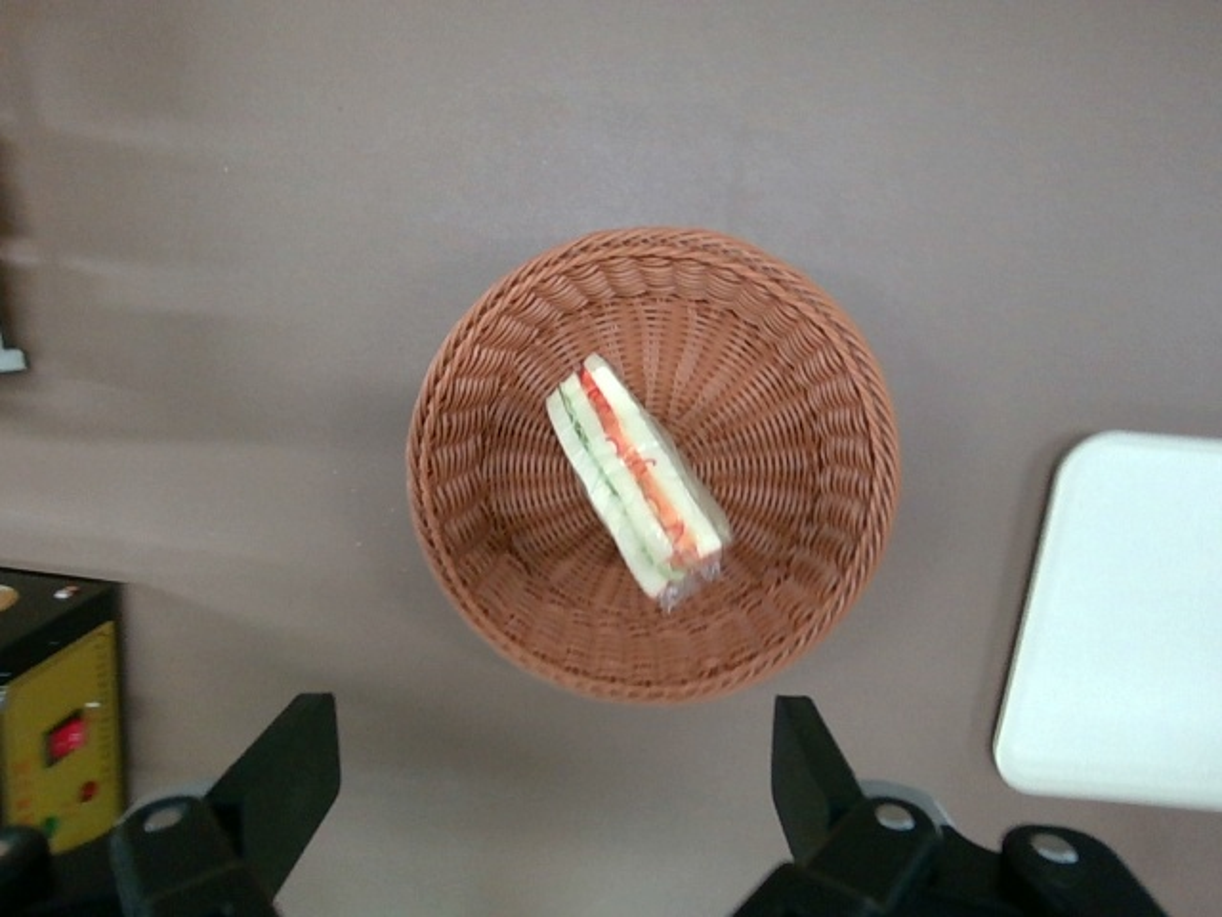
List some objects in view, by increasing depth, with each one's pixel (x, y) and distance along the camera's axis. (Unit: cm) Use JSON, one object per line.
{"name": "wrapped sandwich", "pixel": [667, 528], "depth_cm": 38.4}
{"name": "brown wicker basket", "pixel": [774, 396], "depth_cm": 46.9}
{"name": "yellow black box", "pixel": [62, 726], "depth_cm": 47.9}
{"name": "white plastic tray", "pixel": [1114, 692], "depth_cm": 52.4}

